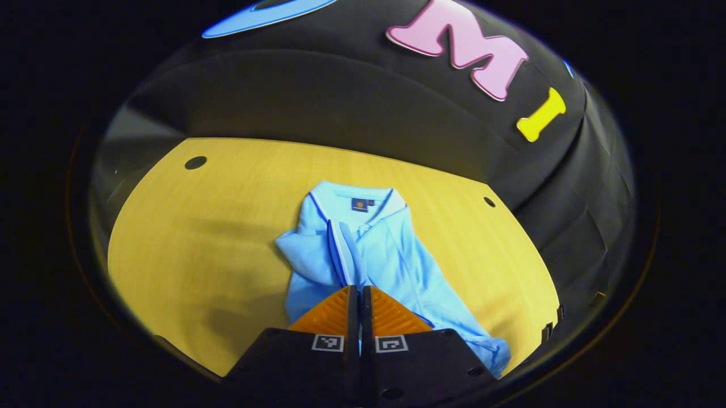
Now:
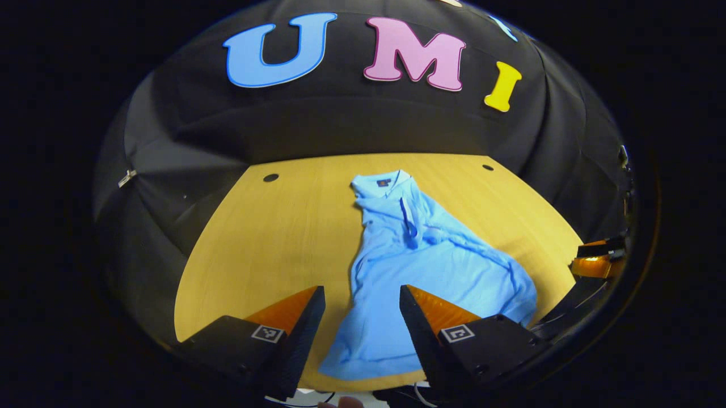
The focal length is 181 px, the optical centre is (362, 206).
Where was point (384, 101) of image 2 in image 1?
[399, 79]
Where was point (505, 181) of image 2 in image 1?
[505, 223]
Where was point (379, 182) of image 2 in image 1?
[354, 202]
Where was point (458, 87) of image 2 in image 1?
[502, 97]
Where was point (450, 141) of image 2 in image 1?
[457, 158]
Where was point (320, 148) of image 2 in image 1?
[278, 128]
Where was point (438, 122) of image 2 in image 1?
[456, 130]
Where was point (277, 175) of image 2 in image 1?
[205, 160]
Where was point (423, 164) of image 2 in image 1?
[419, 181]
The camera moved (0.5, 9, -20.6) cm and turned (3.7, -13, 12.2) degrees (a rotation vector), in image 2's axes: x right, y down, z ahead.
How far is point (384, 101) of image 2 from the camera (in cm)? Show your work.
Match in image 1: (399, 79)
Lens distortion: too large to triangulate
Depth by eye ~ 48.4 cm
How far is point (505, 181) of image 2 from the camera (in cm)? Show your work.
Match in image 1: (505, 223)
Lens distortion: too large to triangulate
Depth by eye ~ 53.9 cm
